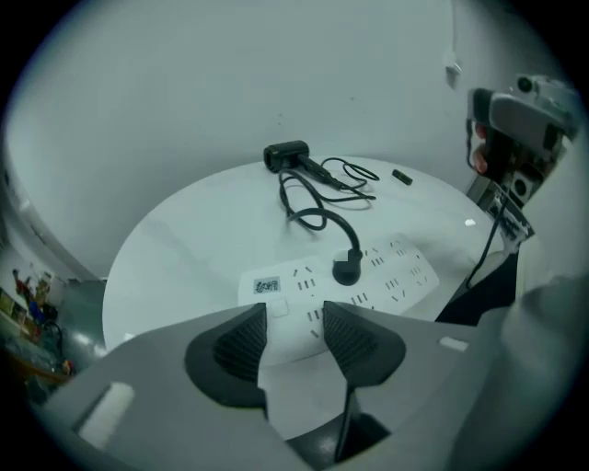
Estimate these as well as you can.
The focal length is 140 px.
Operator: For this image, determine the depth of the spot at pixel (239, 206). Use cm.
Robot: ~27.0 centimeters
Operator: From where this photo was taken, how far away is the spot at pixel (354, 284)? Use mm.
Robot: ~119 millimeters
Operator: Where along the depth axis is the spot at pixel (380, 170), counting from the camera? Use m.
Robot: ~0.395 meters
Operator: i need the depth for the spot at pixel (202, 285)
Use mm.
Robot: ~159 millimeters
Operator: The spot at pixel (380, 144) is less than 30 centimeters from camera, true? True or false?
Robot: false
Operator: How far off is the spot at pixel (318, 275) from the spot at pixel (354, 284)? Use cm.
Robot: ~3.5 centimeters
